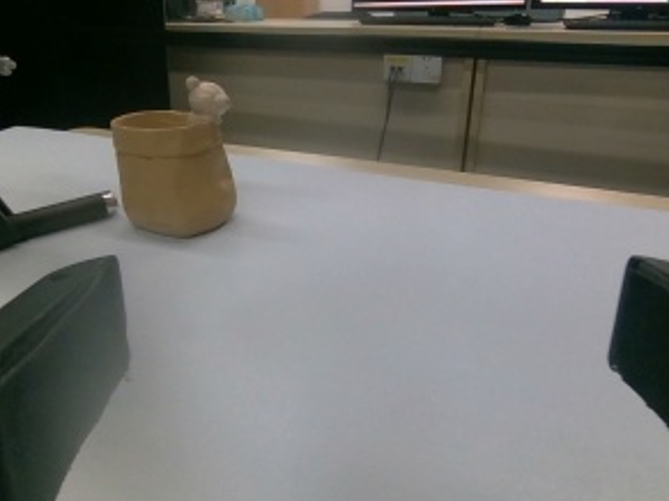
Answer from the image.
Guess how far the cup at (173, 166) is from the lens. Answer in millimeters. 336 millimeters
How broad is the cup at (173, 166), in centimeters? 7.6 centimeters
